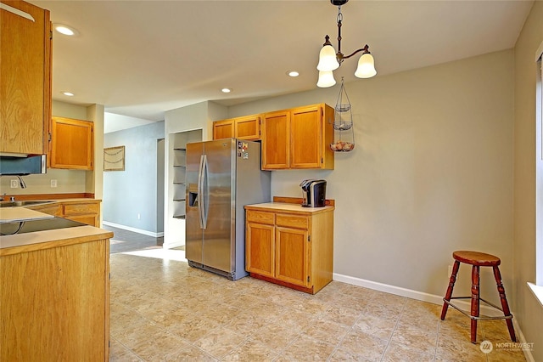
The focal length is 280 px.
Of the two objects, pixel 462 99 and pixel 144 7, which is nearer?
pixel 144 7

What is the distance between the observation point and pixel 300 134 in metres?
3.45

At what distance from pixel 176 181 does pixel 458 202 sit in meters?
4.27

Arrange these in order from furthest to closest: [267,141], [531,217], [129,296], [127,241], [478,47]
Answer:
[127,241] > [267,141] > [129,296] > [478,47] > [531,217]

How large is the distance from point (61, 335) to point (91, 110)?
4.16m

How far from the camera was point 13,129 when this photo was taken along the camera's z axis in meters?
1.29

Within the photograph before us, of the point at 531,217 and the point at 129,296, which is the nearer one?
the point at 531,217

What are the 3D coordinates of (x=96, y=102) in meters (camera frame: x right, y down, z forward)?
(-2.74, -1.23, 4.38)

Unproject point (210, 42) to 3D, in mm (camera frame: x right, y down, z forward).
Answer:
(-535, -1217, 2467)

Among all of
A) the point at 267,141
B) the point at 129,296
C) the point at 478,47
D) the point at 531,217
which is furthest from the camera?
the point at 267,141

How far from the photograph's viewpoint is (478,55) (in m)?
2.65

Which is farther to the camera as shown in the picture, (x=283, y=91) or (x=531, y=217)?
(x=283, y=91)

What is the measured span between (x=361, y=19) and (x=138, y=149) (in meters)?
5.85

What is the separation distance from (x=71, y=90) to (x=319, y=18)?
352 centimetres

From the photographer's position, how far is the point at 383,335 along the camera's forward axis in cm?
229

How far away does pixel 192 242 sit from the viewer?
3.97 m

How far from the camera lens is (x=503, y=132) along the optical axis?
2.55m

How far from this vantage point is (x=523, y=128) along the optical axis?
85.9 inches

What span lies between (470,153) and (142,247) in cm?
519

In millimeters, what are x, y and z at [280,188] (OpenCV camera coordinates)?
(128, 103, 4012)

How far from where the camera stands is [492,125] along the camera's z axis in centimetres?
260

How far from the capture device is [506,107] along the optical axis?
99.7 inches

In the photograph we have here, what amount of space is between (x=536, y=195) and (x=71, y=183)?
223 inches
